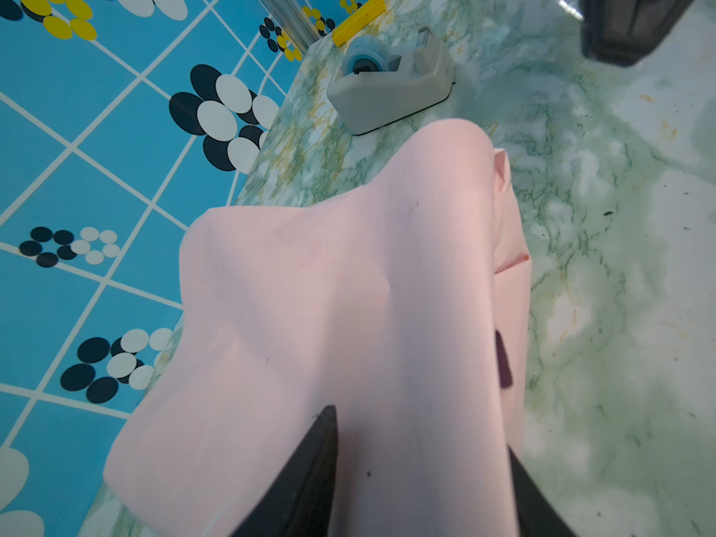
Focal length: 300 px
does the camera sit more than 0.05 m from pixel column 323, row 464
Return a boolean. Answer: true
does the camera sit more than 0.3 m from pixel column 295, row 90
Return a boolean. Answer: true
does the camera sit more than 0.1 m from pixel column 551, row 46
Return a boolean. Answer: true
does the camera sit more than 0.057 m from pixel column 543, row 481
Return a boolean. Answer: true
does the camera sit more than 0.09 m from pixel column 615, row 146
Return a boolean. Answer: true
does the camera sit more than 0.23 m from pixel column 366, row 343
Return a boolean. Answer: false
